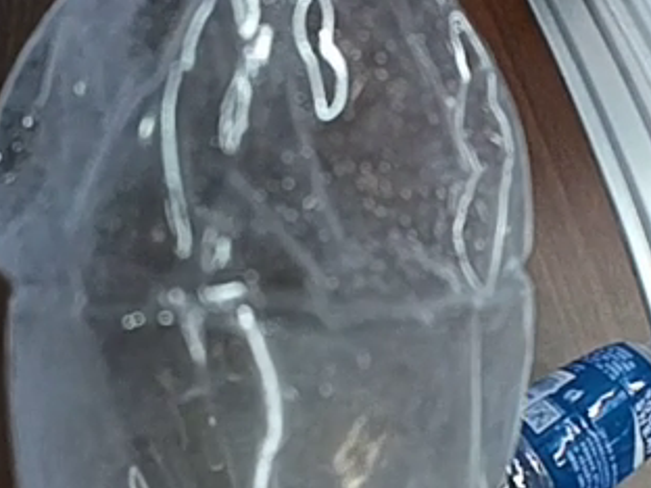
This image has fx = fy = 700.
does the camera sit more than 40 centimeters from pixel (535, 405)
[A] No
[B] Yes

[A]

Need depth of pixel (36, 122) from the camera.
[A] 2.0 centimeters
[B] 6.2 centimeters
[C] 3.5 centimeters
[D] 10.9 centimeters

[B]

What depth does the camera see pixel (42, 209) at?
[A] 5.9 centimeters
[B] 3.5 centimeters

[A]

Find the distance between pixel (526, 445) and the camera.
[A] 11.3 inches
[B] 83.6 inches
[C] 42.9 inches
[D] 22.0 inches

[A]

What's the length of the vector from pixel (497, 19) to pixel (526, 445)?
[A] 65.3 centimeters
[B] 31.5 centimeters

[B]

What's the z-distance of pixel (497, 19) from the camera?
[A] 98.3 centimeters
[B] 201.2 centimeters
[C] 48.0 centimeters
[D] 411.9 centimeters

[C]

